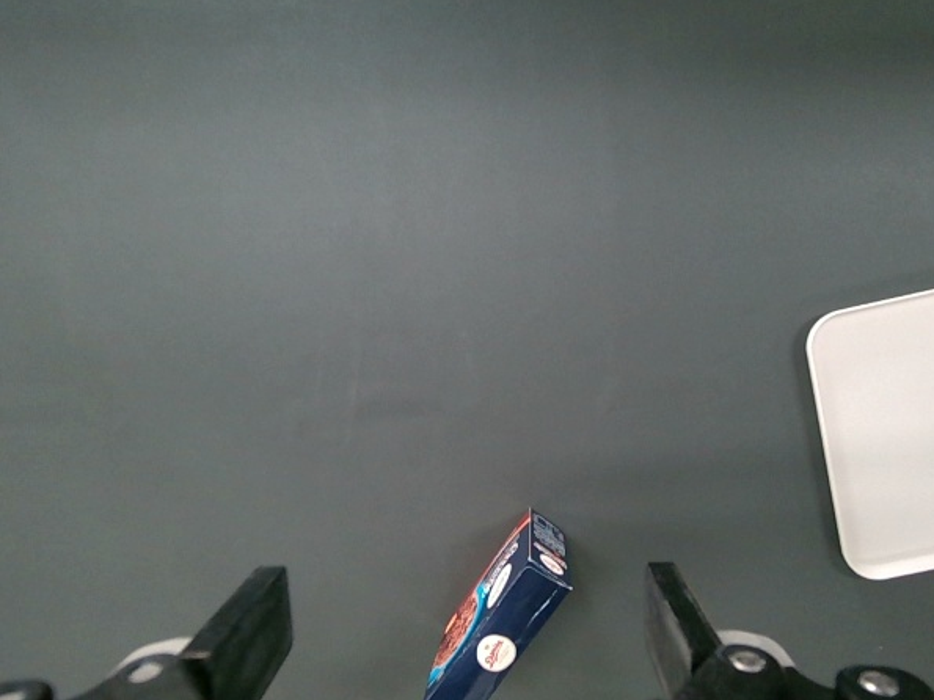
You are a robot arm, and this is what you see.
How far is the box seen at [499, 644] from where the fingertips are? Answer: Roughly 35.4 centimetres.
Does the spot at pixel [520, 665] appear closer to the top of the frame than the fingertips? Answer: No.
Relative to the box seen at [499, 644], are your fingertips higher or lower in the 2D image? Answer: Higher.
